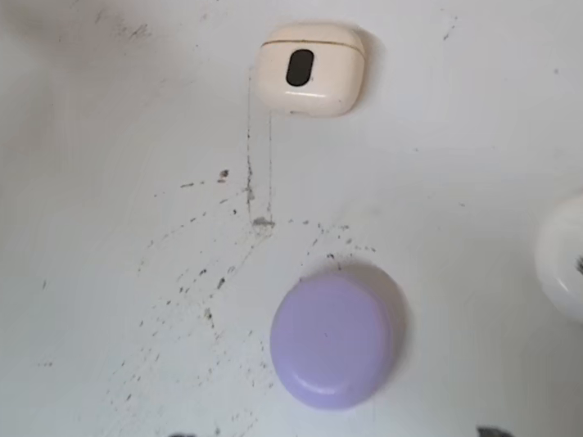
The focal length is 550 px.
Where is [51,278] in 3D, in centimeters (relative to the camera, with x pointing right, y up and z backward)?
(-11.4, -2.5, -27.8)

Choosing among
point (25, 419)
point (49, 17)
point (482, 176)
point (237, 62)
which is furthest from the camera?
point (49, 17)

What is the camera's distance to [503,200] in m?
0.23

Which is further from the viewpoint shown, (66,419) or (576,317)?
(66,419)

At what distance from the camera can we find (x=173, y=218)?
0.27 m

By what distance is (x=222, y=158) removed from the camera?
0.27 m

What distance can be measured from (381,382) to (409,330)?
2.2 cm

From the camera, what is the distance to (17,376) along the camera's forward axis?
10.48 inches

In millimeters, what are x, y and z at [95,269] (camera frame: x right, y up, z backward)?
(-92, -21, -273)

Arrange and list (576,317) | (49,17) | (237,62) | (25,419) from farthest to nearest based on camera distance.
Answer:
(49,17) > (237,62) > (25,419) > (576,317)

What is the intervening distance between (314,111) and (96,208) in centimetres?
11.9

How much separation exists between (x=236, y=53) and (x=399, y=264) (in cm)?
13.9

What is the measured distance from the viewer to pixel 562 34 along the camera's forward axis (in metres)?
0.24

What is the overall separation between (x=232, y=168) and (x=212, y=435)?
0.11m

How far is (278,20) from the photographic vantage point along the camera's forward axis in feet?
0.95

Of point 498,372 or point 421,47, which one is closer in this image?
point 498,372

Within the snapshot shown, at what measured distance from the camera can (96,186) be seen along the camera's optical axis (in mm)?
288

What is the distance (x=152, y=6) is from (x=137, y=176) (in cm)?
10.2

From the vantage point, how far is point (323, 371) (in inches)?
8.49

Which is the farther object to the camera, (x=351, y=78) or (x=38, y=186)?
(x=38, y=186)

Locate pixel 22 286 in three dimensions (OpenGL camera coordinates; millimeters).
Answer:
(-129, -29, -281)

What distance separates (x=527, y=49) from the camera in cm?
24.7

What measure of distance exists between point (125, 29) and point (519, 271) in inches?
9.66
